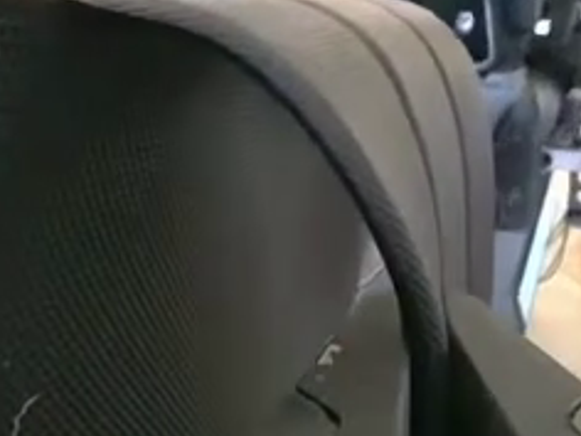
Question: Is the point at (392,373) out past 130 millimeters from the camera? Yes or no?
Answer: No

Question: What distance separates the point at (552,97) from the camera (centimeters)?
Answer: 37.5 centimeters

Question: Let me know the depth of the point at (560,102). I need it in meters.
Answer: 0.376 meters

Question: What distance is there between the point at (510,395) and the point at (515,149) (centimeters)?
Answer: 30.5 centimeters

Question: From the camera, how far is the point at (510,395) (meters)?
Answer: 0.073 meters

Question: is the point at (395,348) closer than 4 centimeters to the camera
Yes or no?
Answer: No

